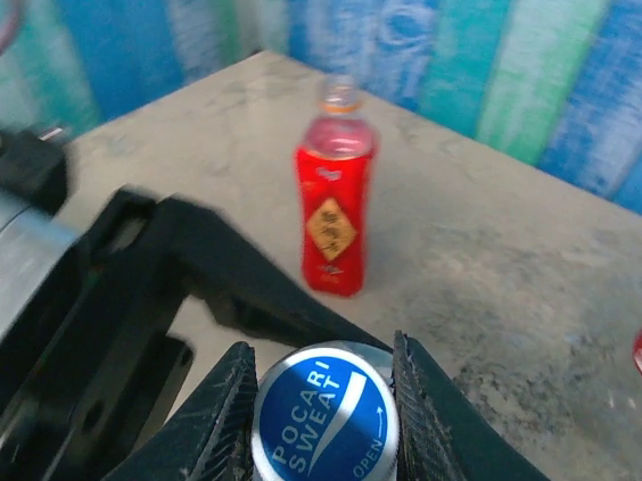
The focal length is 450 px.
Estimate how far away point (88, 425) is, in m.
0.12
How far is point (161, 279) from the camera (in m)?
0.14
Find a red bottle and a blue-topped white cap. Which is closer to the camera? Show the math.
Red bottle: pixel (337, 149), depth ≈ 31.8 cm
Blue-topped white cap: pixel (324, 419), depth ≈ 7.7 cm
Compare the depths: 7.7 < 31.8
Closer to the camera: blue-topped white cap
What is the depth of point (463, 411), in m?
0.07
